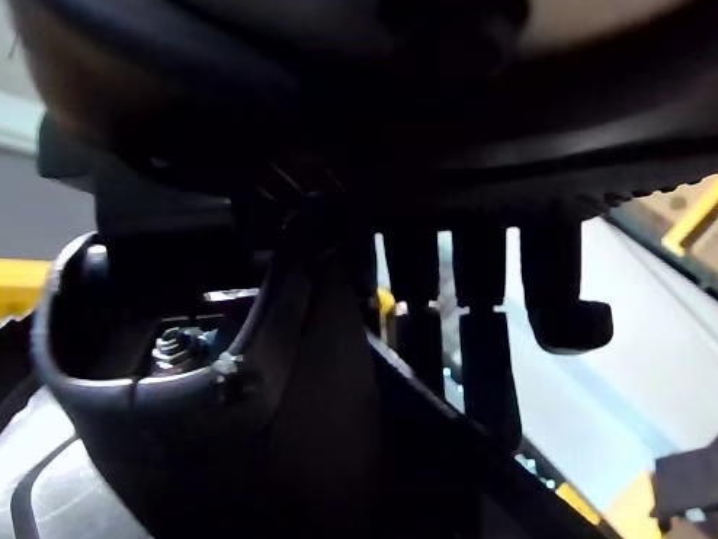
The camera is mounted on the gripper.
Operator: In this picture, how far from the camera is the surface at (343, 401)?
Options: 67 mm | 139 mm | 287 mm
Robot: 67 mm
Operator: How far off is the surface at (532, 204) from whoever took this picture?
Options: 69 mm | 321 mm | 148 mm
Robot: 69 mm
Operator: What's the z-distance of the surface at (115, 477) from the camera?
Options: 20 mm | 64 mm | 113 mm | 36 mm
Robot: 64 mm
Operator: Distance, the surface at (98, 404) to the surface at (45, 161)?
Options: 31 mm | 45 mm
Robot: 45 mm
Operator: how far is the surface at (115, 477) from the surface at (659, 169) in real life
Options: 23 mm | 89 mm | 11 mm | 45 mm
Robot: 89 mm
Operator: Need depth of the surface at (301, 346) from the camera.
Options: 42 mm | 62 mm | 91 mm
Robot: 62 mm
